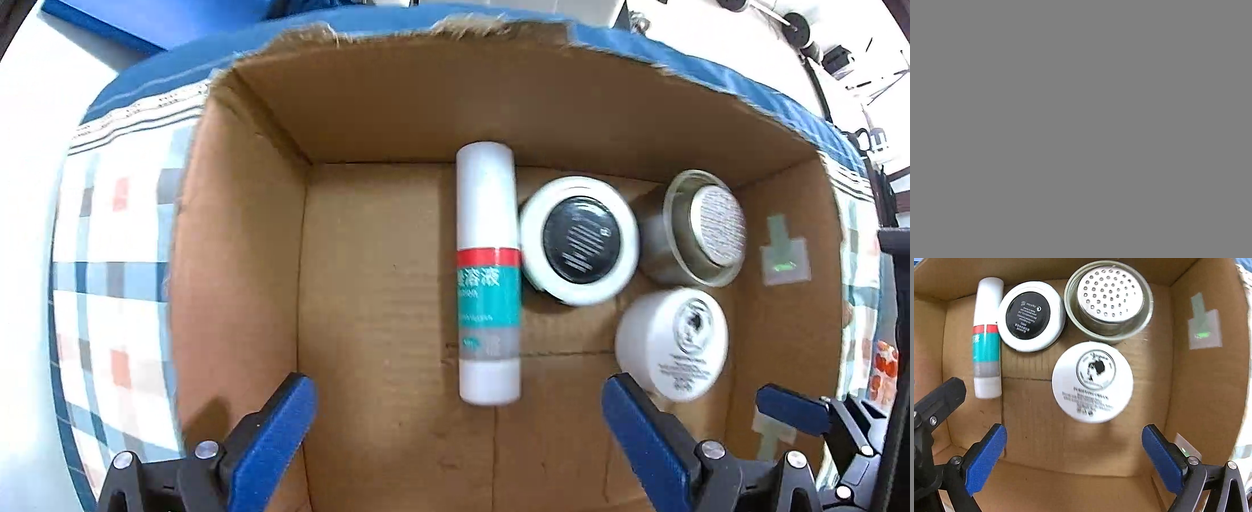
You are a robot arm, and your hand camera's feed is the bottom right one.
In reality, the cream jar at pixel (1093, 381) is 3 inches wide.
